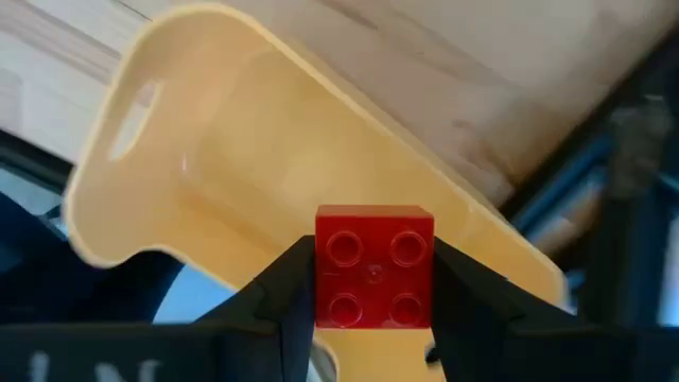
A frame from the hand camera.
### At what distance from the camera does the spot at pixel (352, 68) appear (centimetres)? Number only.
18.8

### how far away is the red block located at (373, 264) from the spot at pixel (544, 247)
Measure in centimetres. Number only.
16.7

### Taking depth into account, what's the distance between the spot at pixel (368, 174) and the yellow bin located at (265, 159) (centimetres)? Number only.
6.5

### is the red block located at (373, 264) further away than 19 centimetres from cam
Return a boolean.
False

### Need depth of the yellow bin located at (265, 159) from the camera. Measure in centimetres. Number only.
21.5

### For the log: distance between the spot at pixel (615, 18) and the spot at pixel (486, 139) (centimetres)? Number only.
7.9

